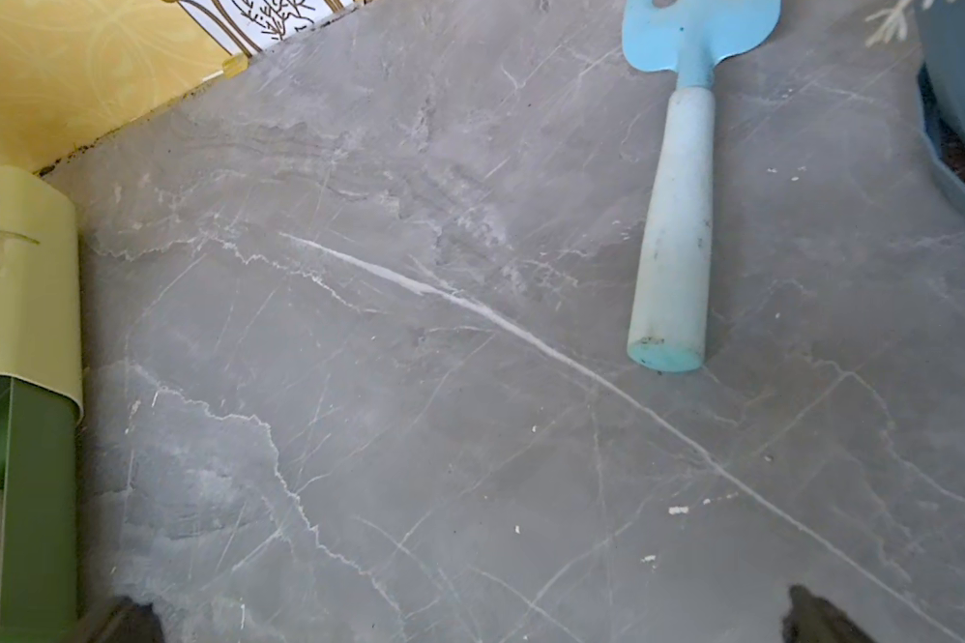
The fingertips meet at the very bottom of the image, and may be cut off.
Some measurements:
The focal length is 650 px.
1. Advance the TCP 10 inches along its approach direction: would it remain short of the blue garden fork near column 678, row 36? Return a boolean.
false
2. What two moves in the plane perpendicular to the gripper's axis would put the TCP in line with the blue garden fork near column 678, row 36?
right: 9.2 centimeters, up: 4.5 centimeters
